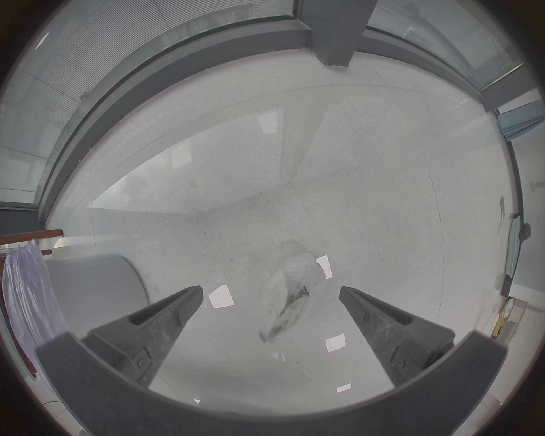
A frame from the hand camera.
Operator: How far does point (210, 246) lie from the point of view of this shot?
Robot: 8.0 in
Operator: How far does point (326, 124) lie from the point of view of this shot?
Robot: 8.0 in
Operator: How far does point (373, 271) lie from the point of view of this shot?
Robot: 7.7 in
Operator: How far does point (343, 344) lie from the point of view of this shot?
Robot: 7.6 in
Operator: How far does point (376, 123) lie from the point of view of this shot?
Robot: 7.9 in
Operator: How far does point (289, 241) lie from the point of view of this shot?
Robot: 7.9 in
